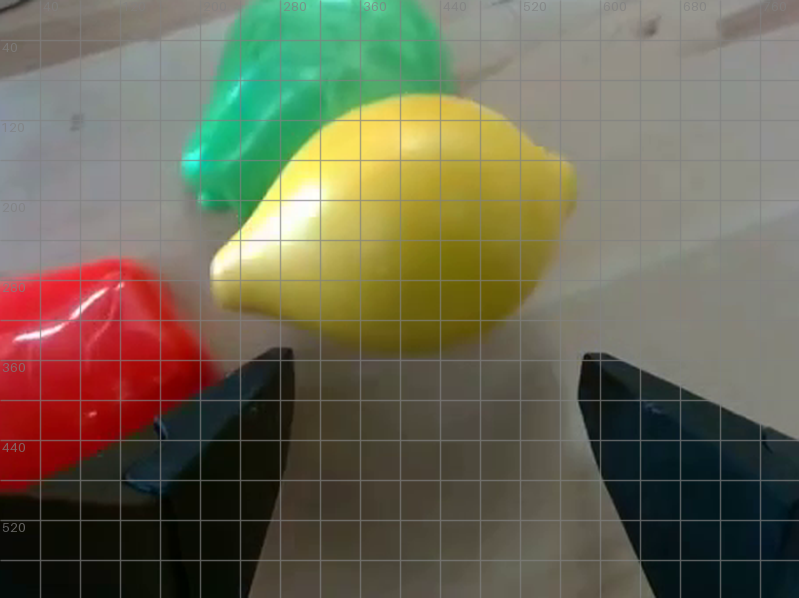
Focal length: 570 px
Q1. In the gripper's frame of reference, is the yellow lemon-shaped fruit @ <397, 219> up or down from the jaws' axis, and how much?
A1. 3.7 cm up

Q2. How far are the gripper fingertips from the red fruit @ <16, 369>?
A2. about 7.1 cm

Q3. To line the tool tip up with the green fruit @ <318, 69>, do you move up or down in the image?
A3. up

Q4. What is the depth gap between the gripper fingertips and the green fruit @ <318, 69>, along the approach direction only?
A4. about 2.1 cm

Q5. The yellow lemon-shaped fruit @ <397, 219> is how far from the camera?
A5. about 8.0 cm

